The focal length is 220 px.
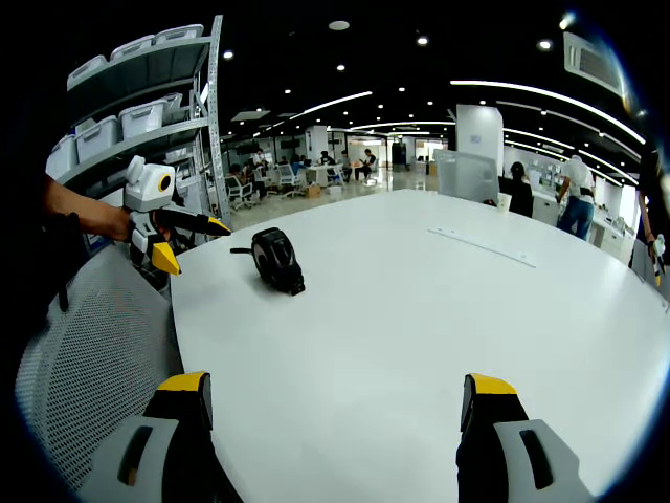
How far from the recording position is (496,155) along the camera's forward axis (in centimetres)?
332.3

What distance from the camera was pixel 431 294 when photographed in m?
0.297

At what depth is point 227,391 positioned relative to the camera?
0.172 meters

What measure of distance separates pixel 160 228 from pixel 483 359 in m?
0.472

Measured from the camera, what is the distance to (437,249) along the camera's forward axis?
42.7 cm

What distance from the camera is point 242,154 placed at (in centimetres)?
471.1

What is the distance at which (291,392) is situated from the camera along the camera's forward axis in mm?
178

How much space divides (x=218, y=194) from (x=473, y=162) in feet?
4.582

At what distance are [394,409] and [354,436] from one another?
0.042 metres

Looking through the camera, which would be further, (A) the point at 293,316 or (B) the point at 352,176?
(B) the point at 352,176

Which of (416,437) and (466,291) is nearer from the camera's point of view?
(416,437)

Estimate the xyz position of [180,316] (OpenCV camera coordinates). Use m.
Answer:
(-0.241, 0.077, 0.271)

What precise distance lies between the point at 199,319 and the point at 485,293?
42.8 centimetres

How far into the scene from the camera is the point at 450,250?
0.420 meters

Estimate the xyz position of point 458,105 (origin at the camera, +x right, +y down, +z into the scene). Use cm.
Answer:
(257.6, -346.2, 330.9)

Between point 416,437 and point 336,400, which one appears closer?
point 416,437

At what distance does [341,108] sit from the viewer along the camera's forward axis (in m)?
4.469
